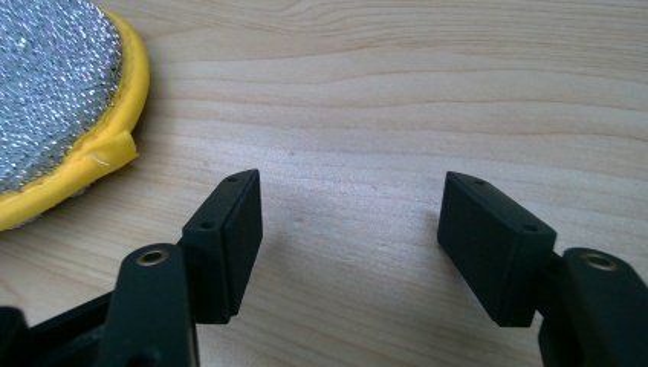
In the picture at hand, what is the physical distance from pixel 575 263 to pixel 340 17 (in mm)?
139

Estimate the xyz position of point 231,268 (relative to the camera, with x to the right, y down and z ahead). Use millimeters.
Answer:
(-19, 18, 70)

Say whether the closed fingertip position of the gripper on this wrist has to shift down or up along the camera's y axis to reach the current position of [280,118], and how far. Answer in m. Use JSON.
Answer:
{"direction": "up", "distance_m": 0.033}

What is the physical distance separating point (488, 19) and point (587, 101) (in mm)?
55

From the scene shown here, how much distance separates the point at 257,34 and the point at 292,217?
0.09 meters

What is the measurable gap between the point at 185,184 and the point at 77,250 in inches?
1.75

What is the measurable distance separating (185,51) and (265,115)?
0.06 m

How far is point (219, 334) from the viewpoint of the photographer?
0.341 ft

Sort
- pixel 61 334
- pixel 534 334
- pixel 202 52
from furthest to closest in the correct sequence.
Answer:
pixel 202 52
pixel 534 334
pixel 61 334

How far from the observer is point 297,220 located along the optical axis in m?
0.12

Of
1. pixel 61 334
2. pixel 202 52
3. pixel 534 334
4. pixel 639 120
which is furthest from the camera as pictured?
pixel 202 52

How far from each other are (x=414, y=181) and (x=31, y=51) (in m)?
0.15

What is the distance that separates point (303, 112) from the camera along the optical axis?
0.14 m

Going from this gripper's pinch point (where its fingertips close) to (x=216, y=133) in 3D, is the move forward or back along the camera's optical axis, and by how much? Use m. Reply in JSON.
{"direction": "forward", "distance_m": 0.023}

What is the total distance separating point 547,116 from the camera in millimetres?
126

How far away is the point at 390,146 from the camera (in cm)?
12.6

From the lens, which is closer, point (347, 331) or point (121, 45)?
point (347, 331)

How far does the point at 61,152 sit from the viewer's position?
4.32 inches

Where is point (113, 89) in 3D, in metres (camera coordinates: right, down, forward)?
(-0.076, -0.034, 0.120)

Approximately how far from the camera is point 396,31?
0.492 ft

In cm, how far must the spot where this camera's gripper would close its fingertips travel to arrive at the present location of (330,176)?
1.5

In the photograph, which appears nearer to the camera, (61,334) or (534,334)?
(61,334)

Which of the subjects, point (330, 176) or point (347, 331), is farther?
point (330, 176)

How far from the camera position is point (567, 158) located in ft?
0.39

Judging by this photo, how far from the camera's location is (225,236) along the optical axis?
68mm

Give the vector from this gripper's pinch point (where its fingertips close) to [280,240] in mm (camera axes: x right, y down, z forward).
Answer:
(-24, 13, 2)

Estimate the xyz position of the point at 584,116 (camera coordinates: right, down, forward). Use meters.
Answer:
(0.099, -0.025, 0.124)
